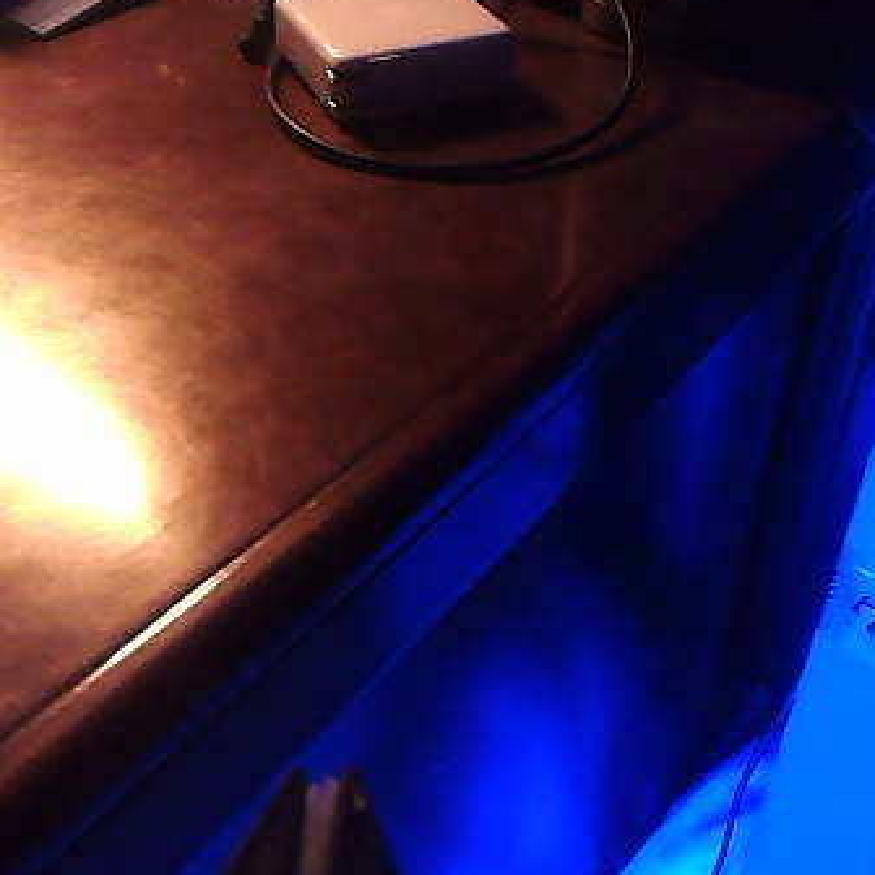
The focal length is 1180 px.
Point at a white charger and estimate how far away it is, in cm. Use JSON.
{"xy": [402, 42], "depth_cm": 46.2}
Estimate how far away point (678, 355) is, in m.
0.404
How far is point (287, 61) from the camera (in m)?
0.508
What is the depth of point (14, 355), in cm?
33.5
